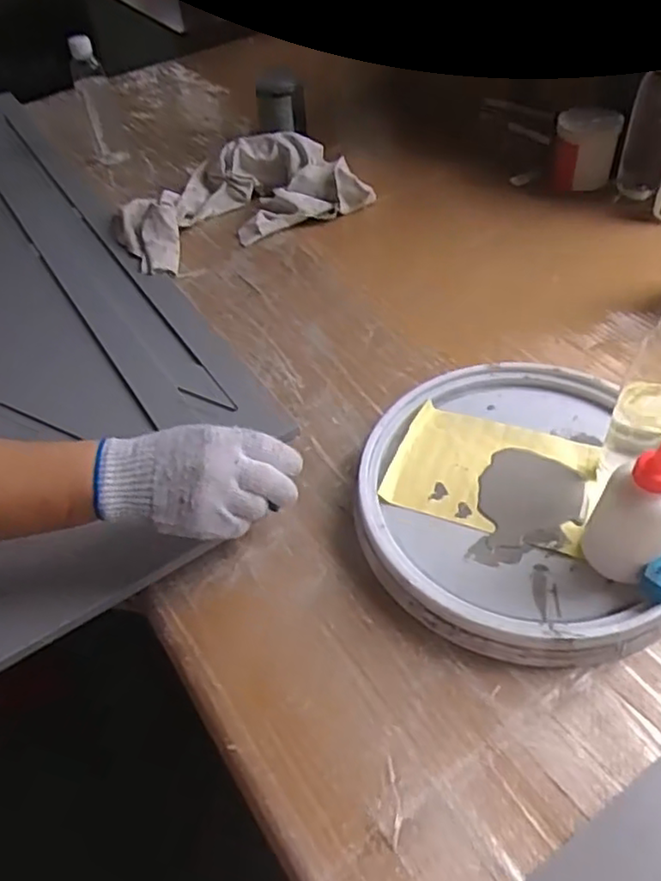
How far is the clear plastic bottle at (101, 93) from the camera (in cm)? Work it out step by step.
Opposite edges: (75, 35), (117, 164)
True span ~ 22.0 cm
Span in the image = sqrt((117 - 75)**2 + (164 - 35)**2) = 136 px
Focal length ~ 670 px
Depth = focal length * true span / span in the image = 670 * 22.0 / 136 = 108.4 cm
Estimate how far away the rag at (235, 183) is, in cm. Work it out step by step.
Opposite edges: (116, 238), (343, 157)
True span ~ 34.8 cm
Span in the image = sqrt((343 - 116)**2 + (238 - 157)**2) = 241 px
Depth = focal length * true span / span in the image = 670 * 34.8 / 241 = 96.7 cm
